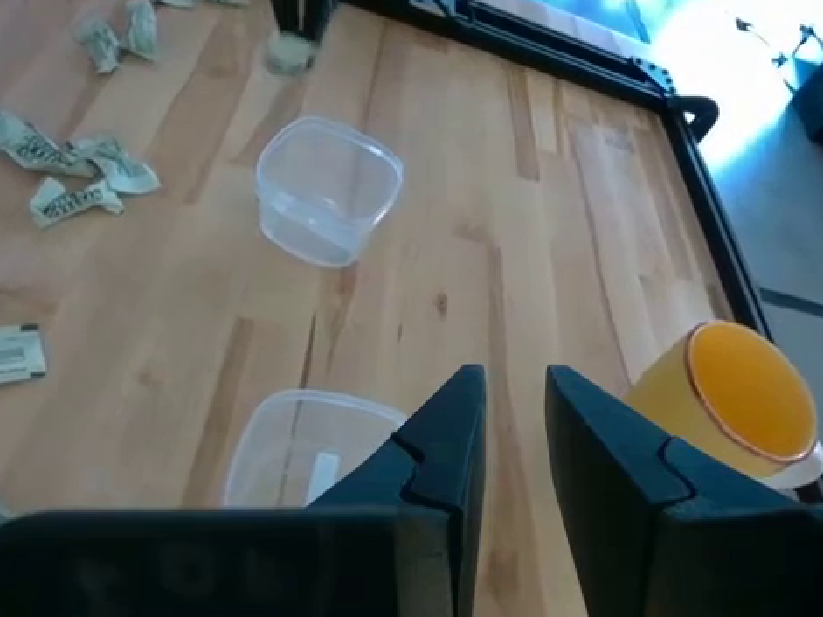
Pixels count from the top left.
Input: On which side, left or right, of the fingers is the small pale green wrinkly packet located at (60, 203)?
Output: left
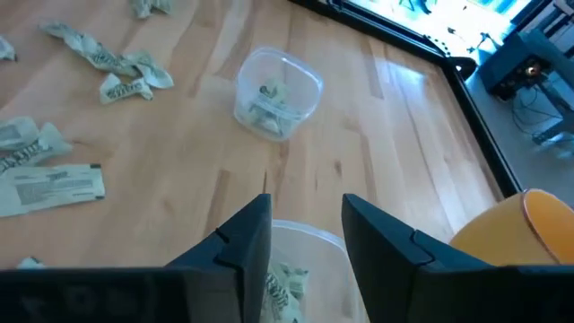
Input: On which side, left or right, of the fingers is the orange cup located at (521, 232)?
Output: right
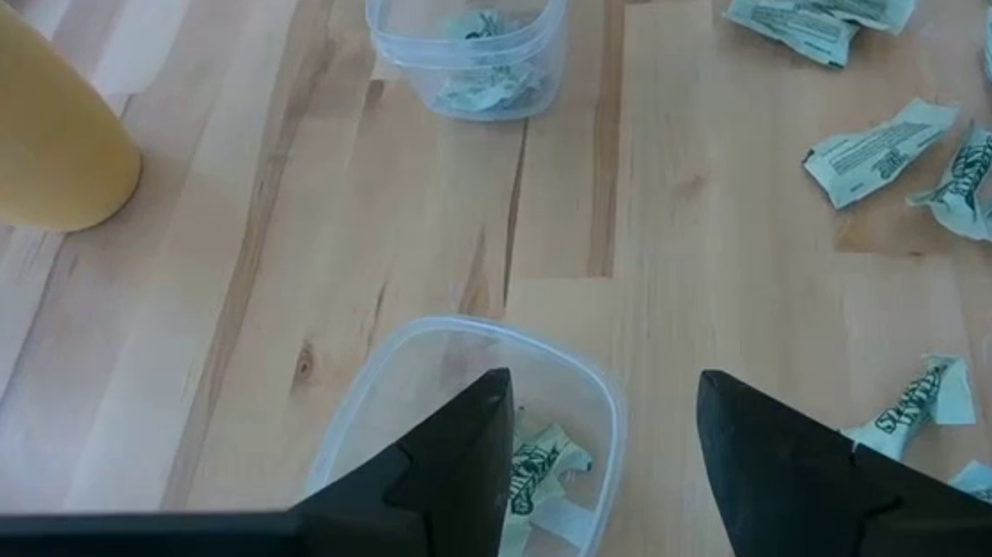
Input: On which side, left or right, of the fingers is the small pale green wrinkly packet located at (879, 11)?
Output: right
